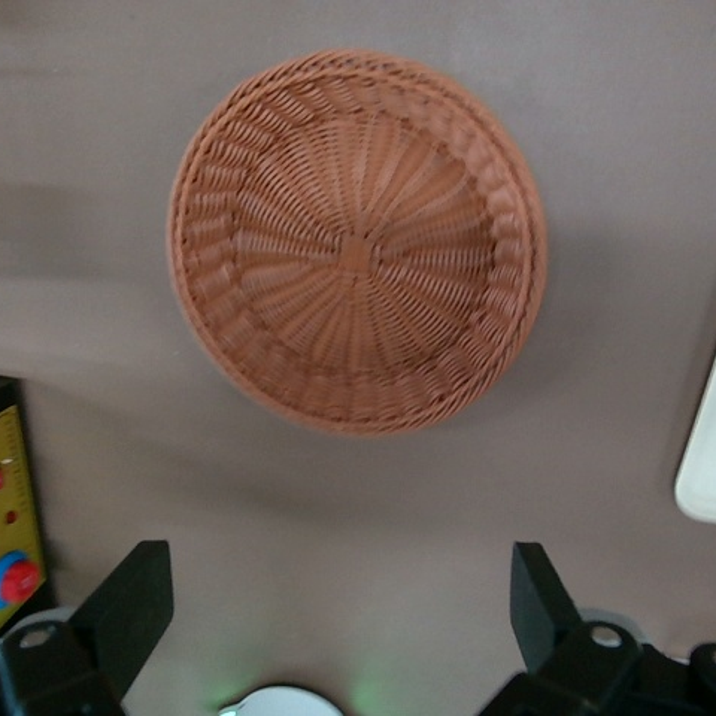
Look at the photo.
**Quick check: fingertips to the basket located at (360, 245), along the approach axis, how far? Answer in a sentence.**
Moving straight along its axis, the tool tip reaches the level of the basket located at (360, 245) after 13.2 in.

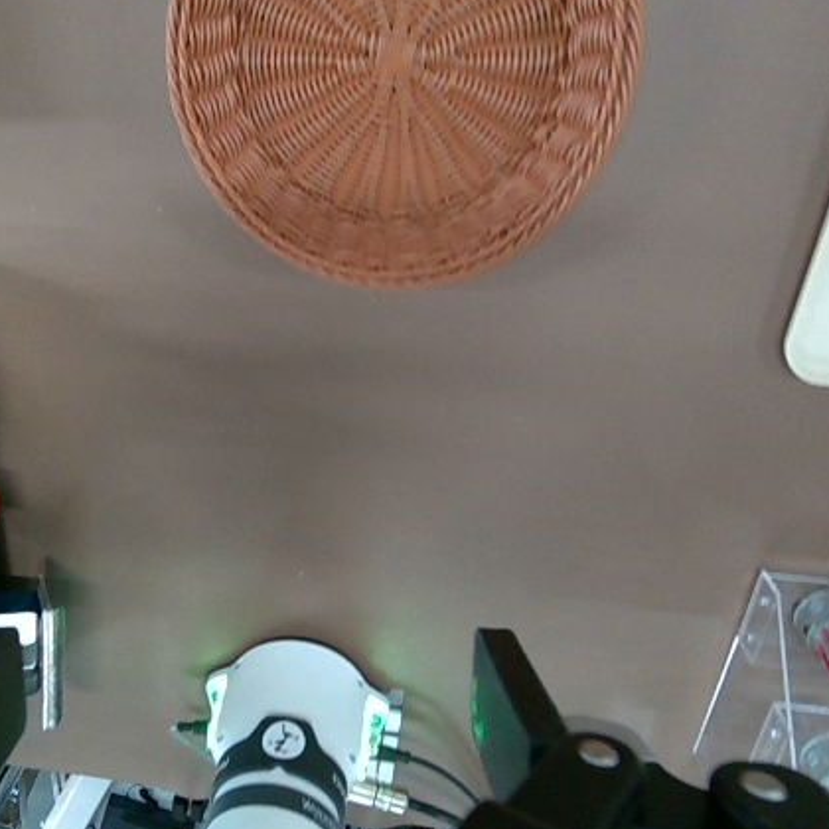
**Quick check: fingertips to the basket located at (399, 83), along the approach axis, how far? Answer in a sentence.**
Moving straight along its axis, the tool tip reaches the level of the basket located at (399, 83) after 15.5 in.

